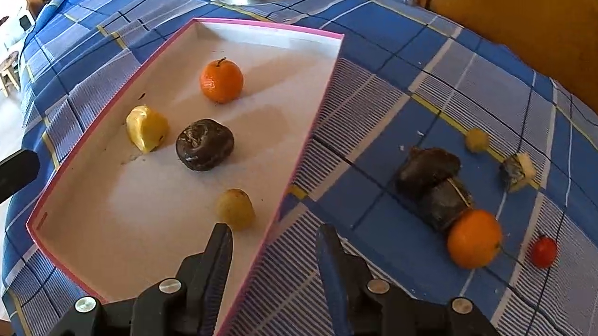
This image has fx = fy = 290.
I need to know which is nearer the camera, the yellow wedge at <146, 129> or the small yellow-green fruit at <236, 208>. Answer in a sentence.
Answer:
Depth-wise, of the yellow wedge at <146, 129> and the small yellow-green fruit at <236, 208>, the nearer is the small yellow-green fruit.
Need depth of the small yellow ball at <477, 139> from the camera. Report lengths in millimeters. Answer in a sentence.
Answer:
The small yellow ball at <477, 139> appears at a camera distance of 210 millimeters.
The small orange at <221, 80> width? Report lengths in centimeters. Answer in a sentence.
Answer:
To fit around the small orange at <221, 80>, the fingers should spread 4.1 centimeters.
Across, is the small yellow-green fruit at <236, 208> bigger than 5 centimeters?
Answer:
No
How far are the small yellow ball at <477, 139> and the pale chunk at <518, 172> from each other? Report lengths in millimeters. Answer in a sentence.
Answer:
The small yellow ball at <477, 139> and the pale chunk at <518, 172> sit about 50 millimeters from each other.
